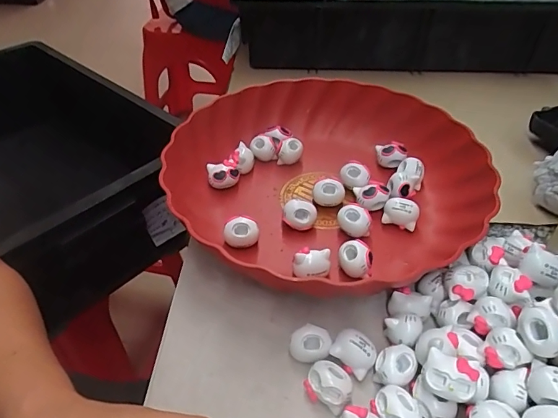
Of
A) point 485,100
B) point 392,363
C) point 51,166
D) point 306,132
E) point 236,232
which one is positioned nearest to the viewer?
point 392,363

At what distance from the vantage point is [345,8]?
48.5cm

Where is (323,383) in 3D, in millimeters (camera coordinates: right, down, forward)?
(24, 94, 236)

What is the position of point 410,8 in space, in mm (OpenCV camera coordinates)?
(142, -216, 464)

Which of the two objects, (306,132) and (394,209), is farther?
(306,132)

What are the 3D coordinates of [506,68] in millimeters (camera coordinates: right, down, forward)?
(283, -175, 540)

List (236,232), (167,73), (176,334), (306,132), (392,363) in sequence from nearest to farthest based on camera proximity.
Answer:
1. (392,363)
2. (176,334)
3. (236,232)
4. (306,132)
5. (167,73)

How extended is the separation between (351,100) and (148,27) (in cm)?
118.7

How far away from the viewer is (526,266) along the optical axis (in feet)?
0.883

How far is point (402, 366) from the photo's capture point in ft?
0.817

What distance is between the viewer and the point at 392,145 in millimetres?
380

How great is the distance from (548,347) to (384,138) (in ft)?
0.745

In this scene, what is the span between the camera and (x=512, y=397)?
0.755 feet

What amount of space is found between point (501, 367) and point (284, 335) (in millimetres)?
123

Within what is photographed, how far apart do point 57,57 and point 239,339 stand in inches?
27.50

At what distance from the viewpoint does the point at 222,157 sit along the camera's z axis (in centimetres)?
37.0

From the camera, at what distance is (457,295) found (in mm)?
269

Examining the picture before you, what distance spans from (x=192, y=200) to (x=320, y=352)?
0.164 metres

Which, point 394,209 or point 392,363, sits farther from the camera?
point 394,209

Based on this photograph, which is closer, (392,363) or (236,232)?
(392,363)

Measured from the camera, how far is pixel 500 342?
0.777 ft

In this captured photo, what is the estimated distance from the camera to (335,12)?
0.478 m

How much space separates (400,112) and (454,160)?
71mm
